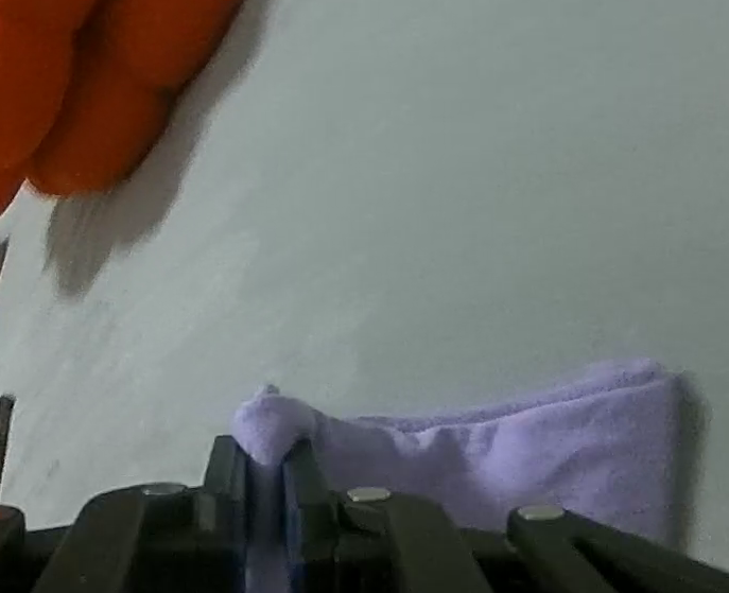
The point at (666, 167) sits 0.23 m from the camera.
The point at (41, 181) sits 0.62 m from the camera.
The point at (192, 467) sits 0.38 m from the camera.
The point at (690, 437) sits 0.18 m from the camera.
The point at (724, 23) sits 0.22 m from the camera.
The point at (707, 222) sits 0.21 m from the camera.
